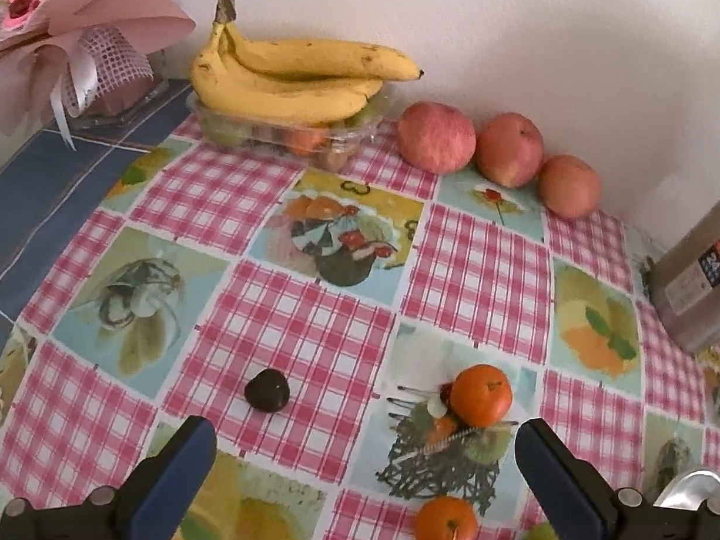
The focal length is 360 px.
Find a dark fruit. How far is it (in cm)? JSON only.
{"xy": [269, 391], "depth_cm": 20.2}
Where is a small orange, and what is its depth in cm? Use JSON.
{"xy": [445, 524], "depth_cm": 16.9}
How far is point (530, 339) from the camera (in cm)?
26.3
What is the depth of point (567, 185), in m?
0.31
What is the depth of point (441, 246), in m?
0.29
